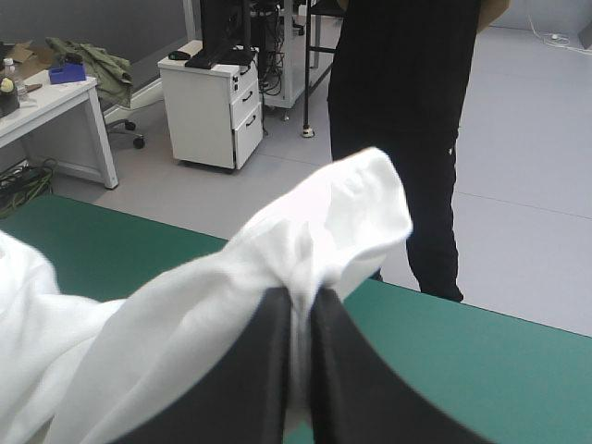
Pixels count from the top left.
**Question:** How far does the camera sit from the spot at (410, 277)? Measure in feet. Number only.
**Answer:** 6.2

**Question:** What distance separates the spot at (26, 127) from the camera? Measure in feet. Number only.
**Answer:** 6.2

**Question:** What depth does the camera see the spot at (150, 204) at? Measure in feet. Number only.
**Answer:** 7.6

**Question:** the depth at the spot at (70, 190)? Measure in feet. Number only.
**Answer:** 8.0

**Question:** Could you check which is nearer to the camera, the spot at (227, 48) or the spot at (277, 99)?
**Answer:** spot at (227, 48)

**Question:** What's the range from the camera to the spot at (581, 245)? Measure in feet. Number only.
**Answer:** 6.7

